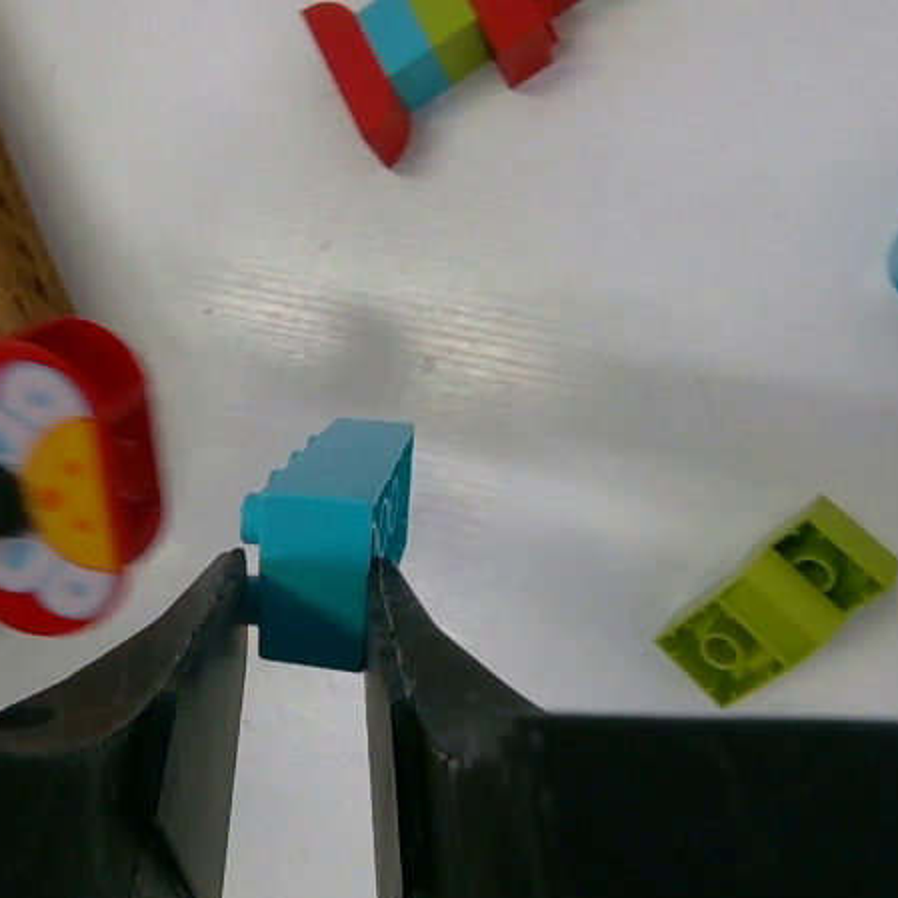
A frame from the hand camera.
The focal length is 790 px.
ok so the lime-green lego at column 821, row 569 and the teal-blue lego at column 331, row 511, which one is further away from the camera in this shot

The lime-green lego

